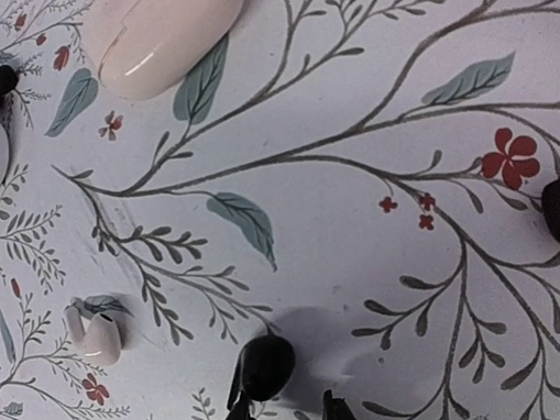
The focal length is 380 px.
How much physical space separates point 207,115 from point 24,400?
171mm

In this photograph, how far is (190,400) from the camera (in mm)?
111

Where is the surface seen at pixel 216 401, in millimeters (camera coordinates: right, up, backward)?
(-21, -61, -108)

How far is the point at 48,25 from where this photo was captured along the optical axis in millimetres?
137

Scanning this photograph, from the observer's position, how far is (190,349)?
0.11 metres

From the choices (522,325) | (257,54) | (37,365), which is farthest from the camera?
(37,365)

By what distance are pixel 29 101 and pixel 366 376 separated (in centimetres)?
17.3

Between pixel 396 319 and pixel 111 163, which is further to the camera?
pixel 111 163

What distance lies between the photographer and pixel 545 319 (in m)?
0.08

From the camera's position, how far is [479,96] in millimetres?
84

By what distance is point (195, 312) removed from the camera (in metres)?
0.11

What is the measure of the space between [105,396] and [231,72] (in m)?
0.13

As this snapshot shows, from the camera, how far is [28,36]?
0.14m

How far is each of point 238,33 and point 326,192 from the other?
0.06 metres

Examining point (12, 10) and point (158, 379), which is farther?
point (12, 10)

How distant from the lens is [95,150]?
0.405 ft

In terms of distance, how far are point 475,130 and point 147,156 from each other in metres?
0.10

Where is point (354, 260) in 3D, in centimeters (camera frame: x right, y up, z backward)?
(1.9, -1.3, -9.5)

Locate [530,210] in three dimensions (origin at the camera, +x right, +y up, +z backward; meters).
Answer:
(0.063, 0.000, -0.080)

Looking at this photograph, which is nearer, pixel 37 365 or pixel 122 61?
pixel 122 61

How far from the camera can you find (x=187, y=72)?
0.10 meters

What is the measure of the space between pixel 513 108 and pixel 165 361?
12.8cm

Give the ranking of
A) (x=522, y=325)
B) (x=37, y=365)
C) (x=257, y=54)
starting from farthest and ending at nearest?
(x=37, y=365) → (x=257, y=54) → (x=522, y=325)
